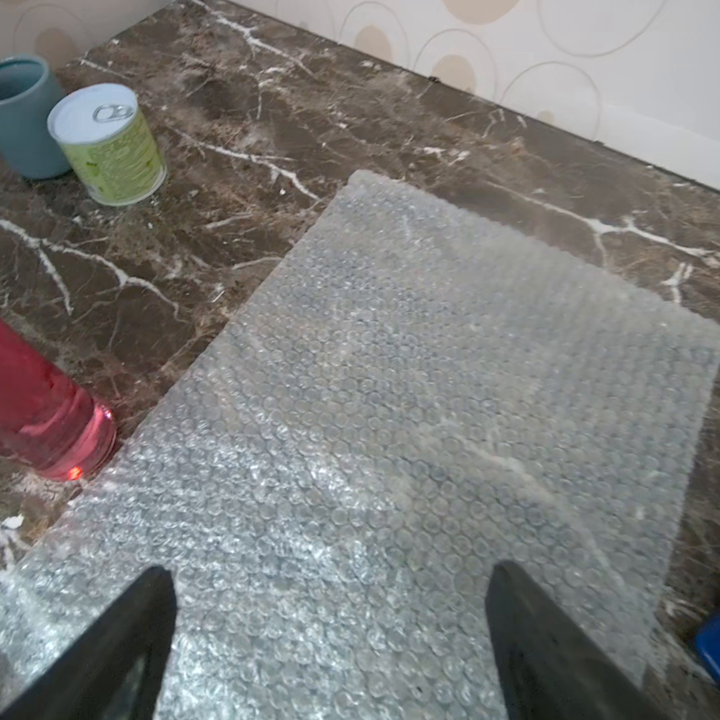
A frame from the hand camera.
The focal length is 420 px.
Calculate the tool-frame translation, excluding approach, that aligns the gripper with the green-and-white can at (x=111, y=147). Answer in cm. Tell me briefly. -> The gripper should go 18.2 cm left and 6.9 cm up.
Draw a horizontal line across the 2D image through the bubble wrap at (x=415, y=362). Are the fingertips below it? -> Yes.
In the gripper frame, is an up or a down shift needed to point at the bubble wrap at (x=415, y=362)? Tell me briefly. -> You'd move down.
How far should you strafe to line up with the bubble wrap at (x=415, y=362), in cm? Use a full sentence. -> Taken left-right from the claw, the bubble wrap at (x=415, y=362) is located 5.7 cm right.
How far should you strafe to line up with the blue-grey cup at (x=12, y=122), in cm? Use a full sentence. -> Taken left-right from the claw, the blue-grey cup at (x=12, y=122) is located 27.2 cm left.
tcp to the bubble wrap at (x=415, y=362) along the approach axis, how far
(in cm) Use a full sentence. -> In the gripper's forward direction, the gap from the tips to the bubble wrap at (x=415, y=362) measures 20.0 cm.
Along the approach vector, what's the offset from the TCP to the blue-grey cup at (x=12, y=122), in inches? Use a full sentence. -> For the fingertips to be even with the blue-grey cup at (x=12, y=122), the arm must advance 13.0 in.
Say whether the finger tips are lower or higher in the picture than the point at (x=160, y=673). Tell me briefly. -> In the picture, the finger tips appear higher than the point at (x=160, y=673).
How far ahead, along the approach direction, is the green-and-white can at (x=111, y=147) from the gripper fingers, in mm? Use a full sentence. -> The along-axis distance from the fingertips to the green-and-white can at (x=111, y=147) works out to 311 mm.
